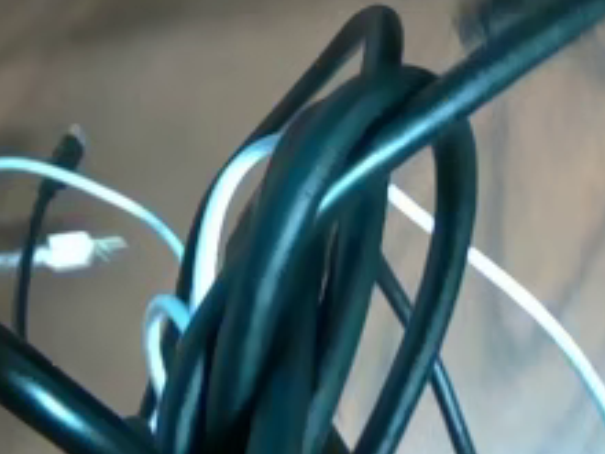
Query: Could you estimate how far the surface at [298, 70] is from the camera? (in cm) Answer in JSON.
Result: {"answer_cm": 38.9}
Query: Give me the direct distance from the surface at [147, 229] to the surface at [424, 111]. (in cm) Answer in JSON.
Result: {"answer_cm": 28.1}
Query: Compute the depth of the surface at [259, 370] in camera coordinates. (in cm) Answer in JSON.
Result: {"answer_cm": 8.2}
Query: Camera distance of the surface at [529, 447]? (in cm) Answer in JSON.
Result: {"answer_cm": 35.6}
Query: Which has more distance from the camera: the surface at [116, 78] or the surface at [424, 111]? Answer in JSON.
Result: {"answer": "surface at [116, 78]"}
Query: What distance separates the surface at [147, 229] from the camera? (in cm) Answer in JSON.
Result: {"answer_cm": 36.2}
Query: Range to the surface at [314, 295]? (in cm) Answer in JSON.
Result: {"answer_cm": 8.8}
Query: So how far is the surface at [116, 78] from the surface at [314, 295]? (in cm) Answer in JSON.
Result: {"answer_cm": 31.0}
